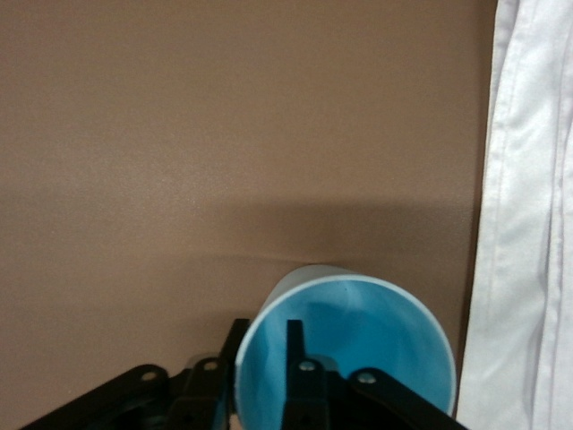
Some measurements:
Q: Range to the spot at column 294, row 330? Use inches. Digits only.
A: 5.9
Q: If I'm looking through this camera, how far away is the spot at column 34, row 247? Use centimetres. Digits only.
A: 19.2
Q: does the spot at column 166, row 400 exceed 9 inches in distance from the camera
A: no
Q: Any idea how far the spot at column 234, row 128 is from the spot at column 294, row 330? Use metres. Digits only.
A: 0.113
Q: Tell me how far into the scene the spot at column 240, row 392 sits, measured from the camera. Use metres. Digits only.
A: 0.124
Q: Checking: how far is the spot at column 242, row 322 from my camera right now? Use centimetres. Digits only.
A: 15.8
